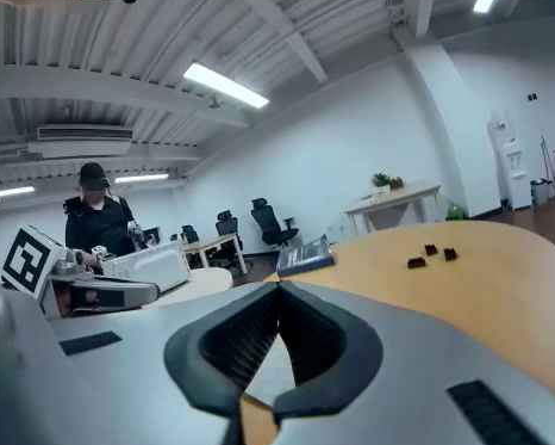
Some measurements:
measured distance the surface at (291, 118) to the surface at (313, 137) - 0.56m
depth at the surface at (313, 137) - 2.74m
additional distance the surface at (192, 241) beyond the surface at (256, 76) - 1.43m
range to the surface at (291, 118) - 2.82m
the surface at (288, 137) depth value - 2.96m
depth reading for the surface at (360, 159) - 2.49m
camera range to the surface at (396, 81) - 1.85m
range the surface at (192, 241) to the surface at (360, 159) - 3.57m
